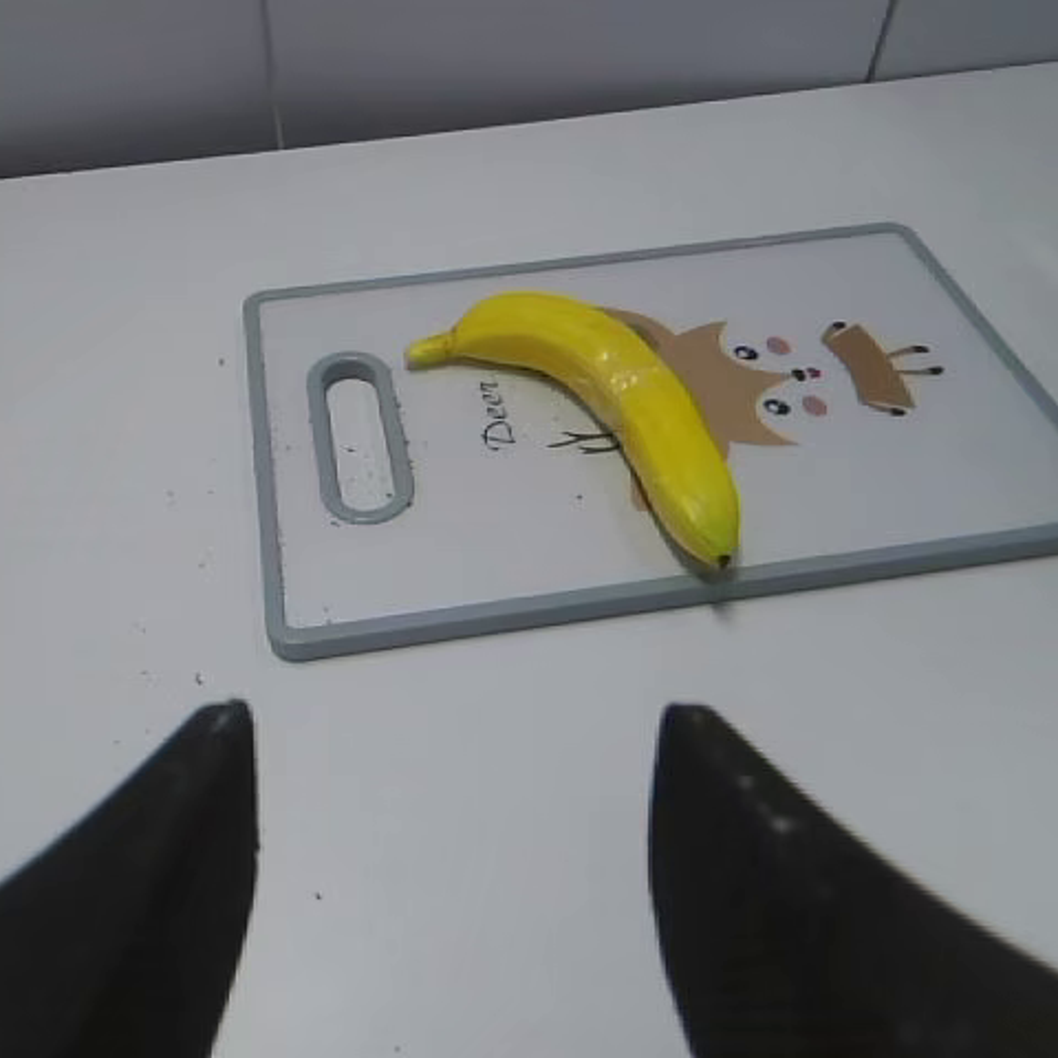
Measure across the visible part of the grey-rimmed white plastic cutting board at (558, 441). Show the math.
Physical size: about 36.3 cm
Opposite edges: (258, 479), (1034, 382)
Size in pixels = sqrt((1034 - 258)^2 + (479 - 382)^2) = 782 px
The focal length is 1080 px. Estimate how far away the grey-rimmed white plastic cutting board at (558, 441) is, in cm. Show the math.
Depth = focal length * physical size / size in pixels = 1080 * 36.3 / 782 = 50.1 cm
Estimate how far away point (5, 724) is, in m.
0.401
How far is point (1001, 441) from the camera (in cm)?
48.7
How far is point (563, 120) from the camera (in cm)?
71.0
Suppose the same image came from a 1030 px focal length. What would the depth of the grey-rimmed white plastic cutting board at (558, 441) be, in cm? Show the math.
Depth = focal length * physical size / size in pixels = 1030 * 36.3 / 782 = 47.8 cm
